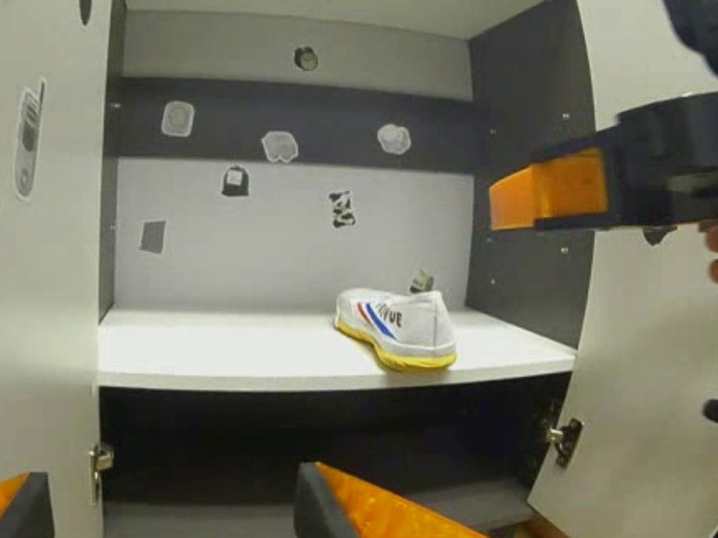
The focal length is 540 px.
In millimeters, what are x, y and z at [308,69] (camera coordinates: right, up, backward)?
(-46, 261, -574)

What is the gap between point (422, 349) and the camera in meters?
0.419

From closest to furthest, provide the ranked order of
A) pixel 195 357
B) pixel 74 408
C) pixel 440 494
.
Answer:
pixel 74 408 < pixel 195 357 < pixel 440 494

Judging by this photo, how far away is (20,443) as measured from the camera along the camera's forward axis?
0.171 meters

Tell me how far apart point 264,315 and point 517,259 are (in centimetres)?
29.4

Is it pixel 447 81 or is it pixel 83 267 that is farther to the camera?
pixel 447 81

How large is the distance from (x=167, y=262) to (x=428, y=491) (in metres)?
0.418

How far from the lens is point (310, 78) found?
0.576 m

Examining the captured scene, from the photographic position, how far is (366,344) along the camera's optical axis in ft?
1.564

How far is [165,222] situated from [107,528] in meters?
0.369

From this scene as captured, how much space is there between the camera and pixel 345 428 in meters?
0.683

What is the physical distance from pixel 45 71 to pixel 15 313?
0.122 meters

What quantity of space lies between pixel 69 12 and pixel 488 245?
1.770 ft

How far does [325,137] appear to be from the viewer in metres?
0.591

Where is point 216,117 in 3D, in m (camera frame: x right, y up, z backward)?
(-0.151, 0.191, -0.545)

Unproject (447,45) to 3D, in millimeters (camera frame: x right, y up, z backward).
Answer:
(135, 318, -628)

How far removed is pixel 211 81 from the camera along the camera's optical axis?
53.8 cm

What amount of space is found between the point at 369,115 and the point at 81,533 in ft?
1.839

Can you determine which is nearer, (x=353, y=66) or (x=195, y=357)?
(x=195, y=357)

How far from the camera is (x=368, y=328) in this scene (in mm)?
467

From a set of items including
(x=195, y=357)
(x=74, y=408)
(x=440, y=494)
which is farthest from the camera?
(x=440, y=494)

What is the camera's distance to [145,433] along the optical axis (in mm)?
583

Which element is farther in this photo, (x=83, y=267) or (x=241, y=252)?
(x=241, y=252)
